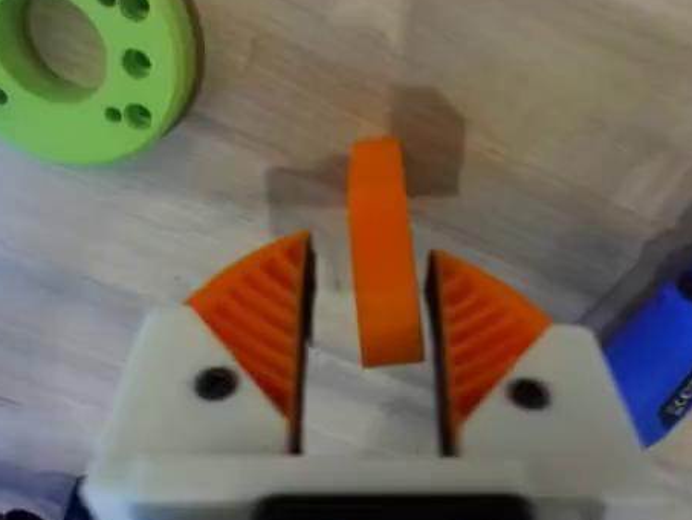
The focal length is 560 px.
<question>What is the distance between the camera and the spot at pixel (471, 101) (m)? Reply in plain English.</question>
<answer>Close to 0.217 m.</answer>
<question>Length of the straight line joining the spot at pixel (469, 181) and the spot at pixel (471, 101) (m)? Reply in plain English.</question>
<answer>Approximately 0.034 m.</answer>
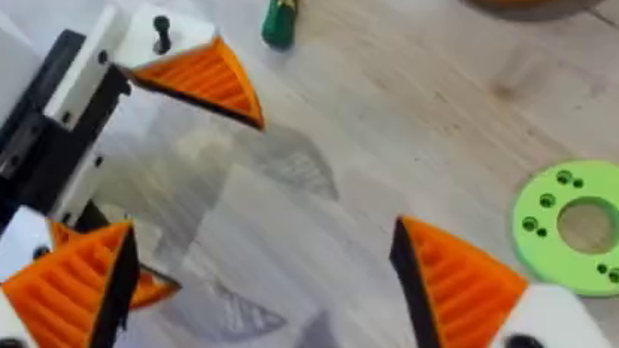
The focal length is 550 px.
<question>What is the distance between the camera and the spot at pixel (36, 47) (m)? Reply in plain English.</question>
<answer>Close to 0.546 m.</answer>
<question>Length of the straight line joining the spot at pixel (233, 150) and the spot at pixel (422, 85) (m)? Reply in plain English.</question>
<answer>Approximately 0.162 m.</answer>
